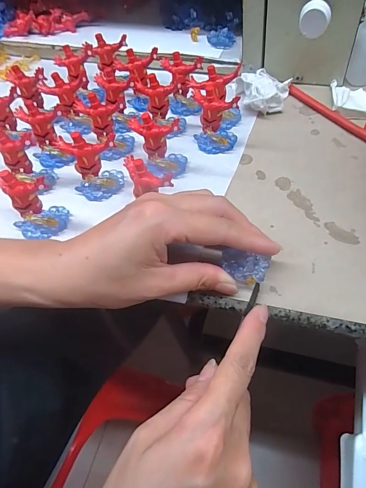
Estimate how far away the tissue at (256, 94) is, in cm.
30.9
